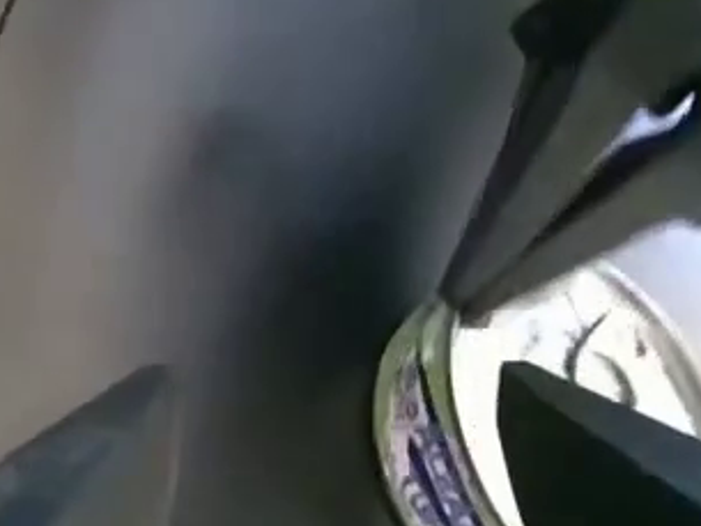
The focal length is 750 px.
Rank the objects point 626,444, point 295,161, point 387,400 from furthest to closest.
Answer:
point 295,161 > point 387,400 > point 626,444

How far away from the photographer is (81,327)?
15.7cm

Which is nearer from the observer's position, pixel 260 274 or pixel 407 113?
pixel 260 274

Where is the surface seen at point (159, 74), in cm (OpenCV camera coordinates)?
(-5.2, -5.1, 19.9)

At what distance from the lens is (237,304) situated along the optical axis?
7.12 inches

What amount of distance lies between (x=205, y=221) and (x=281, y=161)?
3.3 cm

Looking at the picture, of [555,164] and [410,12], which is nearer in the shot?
[555,164]

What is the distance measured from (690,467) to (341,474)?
0.111m

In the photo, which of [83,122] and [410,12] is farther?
[410,12]

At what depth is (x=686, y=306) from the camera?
0.280 meters

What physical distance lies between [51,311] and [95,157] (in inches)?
1.67

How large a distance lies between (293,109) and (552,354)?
0.327 feet

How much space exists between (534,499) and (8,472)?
62 mm

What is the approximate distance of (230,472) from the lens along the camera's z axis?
0.529 ft

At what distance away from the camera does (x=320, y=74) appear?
23.3cm

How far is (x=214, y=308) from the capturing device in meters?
0.177

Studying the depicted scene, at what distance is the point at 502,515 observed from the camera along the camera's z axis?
15.6 centimetres

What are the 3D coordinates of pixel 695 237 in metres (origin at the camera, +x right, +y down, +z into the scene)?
(0.133, -0.010, 0.306)

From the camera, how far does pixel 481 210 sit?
16.6 cm

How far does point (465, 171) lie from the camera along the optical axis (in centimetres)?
24.9

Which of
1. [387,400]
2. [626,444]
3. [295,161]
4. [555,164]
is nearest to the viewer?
[626,444]

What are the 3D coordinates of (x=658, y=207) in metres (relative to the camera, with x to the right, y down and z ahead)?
(0.063, -0.011, 0.162)
